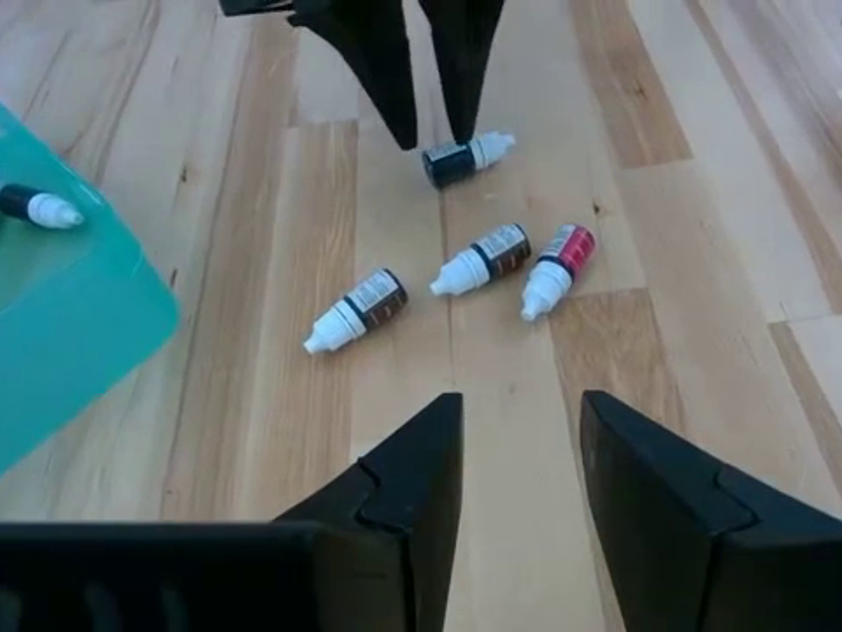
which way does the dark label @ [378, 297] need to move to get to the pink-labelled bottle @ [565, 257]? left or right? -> right
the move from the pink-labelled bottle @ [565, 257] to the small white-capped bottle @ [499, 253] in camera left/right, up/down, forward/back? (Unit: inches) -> 1.1 inches left, 0.1 inches up and 0.2 inches forward
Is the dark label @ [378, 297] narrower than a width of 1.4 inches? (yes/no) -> yes
